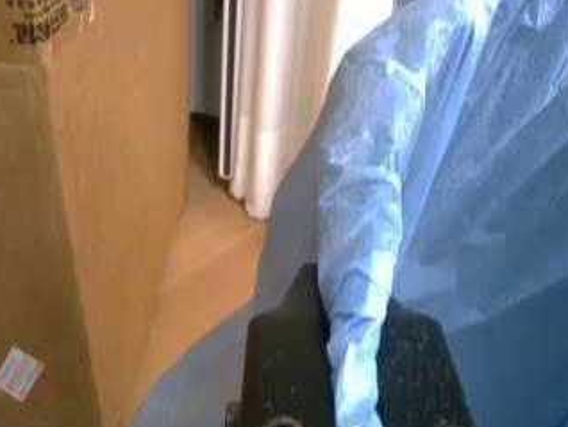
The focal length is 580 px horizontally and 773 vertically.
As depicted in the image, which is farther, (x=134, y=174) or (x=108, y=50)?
(x=134, y=174)

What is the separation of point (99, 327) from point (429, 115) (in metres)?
0.398

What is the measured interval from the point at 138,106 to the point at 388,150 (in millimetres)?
439

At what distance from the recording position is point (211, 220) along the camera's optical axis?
754mm

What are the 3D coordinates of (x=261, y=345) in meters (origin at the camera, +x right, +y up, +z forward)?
(-0.004, -0.019, 0.108)

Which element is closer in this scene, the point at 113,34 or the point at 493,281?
the point at 493,281

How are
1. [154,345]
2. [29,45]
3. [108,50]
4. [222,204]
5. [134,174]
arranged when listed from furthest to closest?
1. [222,204]
2. [154,345]
3. [134,174]
4. [108,50]
5. [29,45]

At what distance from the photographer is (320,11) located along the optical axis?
2.013 feet

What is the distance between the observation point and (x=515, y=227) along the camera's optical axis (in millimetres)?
198

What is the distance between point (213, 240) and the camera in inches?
28.85

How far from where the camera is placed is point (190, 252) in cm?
71.6

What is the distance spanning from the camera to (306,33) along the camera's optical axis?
2.104 feet

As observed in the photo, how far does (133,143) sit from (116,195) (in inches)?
1.77

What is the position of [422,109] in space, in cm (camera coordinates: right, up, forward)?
(3.0, 1.6, 12.7)

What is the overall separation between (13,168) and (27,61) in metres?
0.063

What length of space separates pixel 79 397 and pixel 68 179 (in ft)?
0.542

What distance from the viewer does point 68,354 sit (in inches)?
18.42

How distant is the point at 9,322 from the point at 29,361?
0.033 metres

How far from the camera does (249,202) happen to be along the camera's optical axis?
2.504 ft

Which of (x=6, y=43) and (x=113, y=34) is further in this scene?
(x=113, y=34)

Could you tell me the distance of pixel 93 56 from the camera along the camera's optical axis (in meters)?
0.423

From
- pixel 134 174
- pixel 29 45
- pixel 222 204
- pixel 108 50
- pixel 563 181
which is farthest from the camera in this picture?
pixel 222 204

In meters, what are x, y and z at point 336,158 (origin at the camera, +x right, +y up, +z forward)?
(0.010, 0.008, 0.116)
